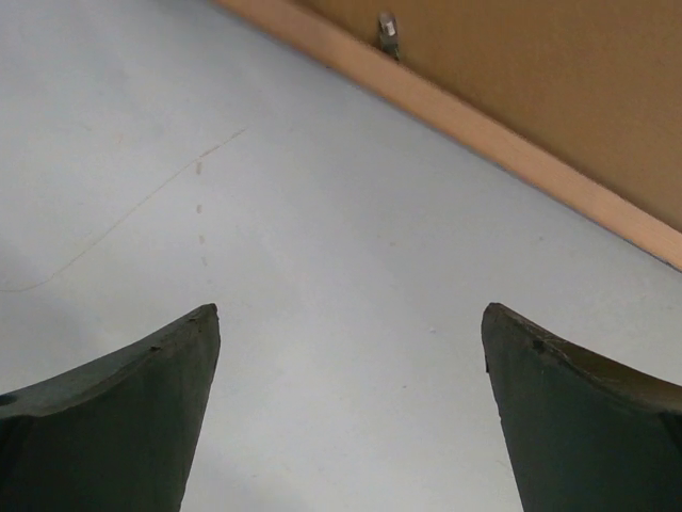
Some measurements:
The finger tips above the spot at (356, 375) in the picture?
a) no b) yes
b
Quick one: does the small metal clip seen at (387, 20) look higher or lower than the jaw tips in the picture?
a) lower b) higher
b
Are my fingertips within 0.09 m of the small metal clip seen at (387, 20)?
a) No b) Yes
a
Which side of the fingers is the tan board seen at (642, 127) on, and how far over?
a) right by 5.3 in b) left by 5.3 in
a
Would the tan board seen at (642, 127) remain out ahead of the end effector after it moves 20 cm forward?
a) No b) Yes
a
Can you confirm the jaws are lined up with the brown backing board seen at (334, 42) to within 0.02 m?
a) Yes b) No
b
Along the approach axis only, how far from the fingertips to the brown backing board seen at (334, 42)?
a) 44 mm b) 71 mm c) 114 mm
c
